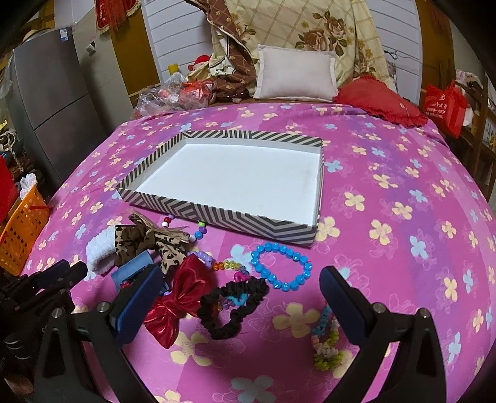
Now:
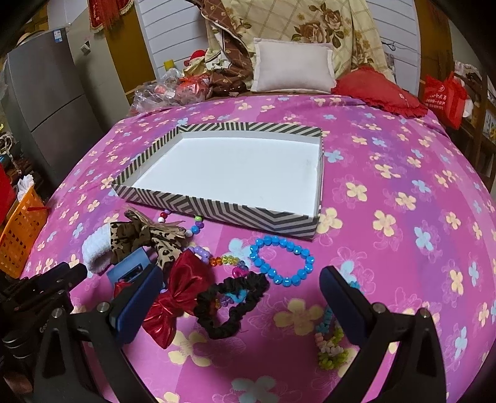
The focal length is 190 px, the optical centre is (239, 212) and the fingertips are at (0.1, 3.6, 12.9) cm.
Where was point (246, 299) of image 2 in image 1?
[247, 303]
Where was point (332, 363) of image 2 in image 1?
[327, 364]
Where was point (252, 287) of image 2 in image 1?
[252, 291]
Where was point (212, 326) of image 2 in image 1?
[214, 327]
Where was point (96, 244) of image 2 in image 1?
[100, 246]
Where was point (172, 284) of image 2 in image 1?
[176, 287]
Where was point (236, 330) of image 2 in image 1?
[236, 332]
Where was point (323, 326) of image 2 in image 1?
[319, 329]
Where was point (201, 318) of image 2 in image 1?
[203, 320]
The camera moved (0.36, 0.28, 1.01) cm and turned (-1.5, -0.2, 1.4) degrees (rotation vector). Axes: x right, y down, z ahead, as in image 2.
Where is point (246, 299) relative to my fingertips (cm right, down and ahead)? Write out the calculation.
Same point in image 1: (247, 303)
Lens distortion: small
Without the rotation = (247, 303) rotated by (1.5, 0.2, -1.4) degrees = (250, 297)
Parallax in x = 250 - 246 = 4 px, too small to triangulate
Depth ≈ 16.5 cm
Right of the camera ≈ 0.7 cm
Down from the camera ≈ 8.2 cm
Offset = (right, down, depth) - fingertips = (0.7, 8.2, 16.5) - (0.1, 3.6, 12.9) = (0.6, 4.6, 3.6) cm
Between the fingers? no
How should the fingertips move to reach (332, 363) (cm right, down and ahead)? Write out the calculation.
Same point in image 1: (327, 364)
Lens distortion: too large to triangulate
Depth ≈ 10.9 cm
Right of the camera ≈ 8.0 cm
Down from the camera ≈ 12.9 cm
Offset = (right, down, depth) - fingertips = (8.0, 12.9, 10.9) - (0.1, 3.6, 12.9) = (7.9, 9.3, -2.0) cm
Between the fingers? no
